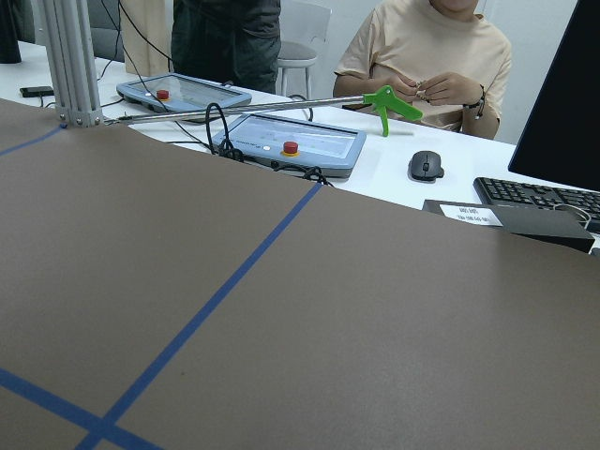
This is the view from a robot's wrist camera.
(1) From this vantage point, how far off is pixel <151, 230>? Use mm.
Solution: Around 466 millimeters
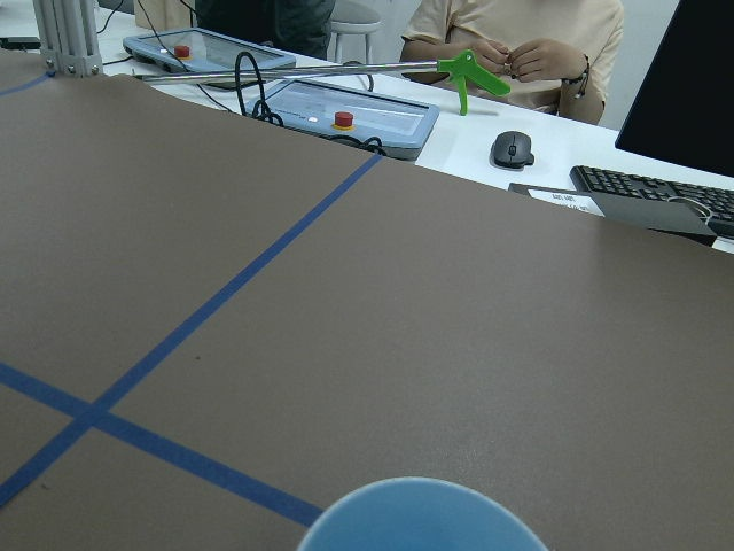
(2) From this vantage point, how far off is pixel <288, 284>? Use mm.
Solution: Around 372 millimeters
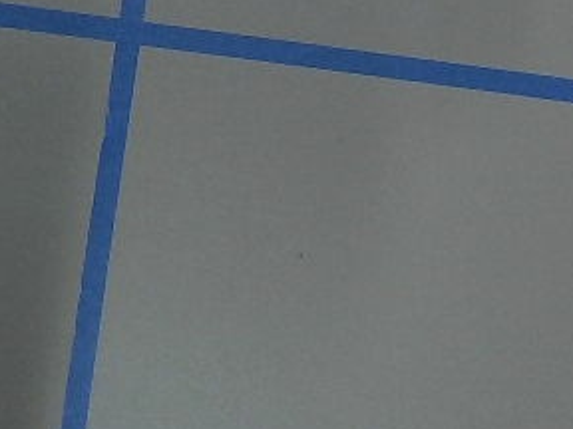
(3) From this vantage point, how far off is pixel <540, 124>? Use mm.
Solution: Around 393 millimeters
